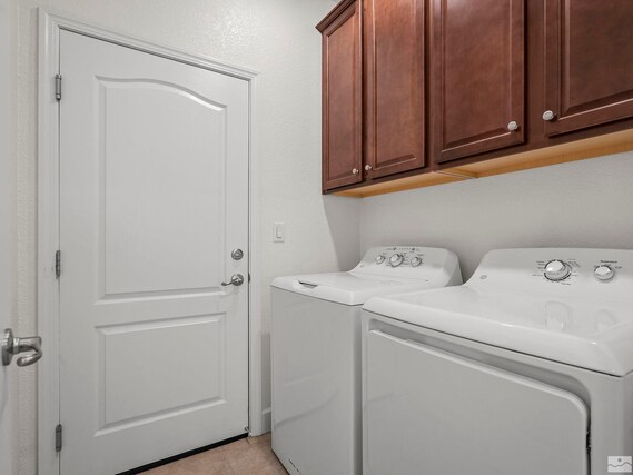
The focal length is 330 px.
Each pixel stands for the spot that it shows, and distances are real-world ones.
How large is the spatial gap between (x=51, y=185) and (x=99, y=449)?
47.7 inches

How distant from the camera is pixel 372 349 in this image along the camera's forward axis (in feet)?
3.45

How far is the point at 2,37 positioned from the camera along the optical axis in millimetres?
596

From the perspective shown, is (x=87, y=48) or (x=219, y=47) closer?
(x=87, y=48)

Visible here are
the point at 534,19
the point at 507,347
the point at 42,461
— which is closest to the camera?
the point at 507,347

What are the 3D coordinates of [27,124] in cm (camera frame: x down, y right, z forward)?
(-47, -120, 138)

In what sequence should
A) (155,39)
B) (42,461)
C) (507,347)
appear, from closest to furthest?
(507,347)
(42,461)
(155,39)

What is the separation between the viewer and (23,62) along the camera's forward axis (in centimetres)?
137

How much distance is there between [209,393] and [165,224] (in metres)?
0.93

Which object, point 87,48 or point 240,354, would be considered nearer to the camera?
point 87,48

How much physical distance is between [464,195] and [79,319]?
1.88 meters

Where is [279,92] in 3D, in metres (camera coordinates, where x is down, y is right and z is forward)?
(-0.88, -0.22, 2.01)

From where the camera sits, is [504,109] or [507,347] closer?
[507,347]

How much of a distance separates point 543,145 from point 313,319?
3.33ft

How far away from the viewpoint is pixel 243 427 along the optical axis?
1.87m

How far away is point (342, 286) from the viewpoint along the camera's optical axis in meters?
1.34

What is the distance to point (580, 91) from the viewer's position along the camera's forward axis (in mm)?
934

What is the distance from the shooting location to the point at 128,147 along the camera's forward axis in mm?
1590

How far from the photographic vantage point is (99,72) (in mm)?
1523

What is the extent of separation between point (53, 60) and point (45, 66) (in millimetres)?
51

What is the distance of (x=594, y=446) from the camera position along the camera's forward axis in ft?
1.92

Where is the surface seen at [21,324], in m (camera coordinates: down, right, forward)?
(0.36, -1.22, 1.37)

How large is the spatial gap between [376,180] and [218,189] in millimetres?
855
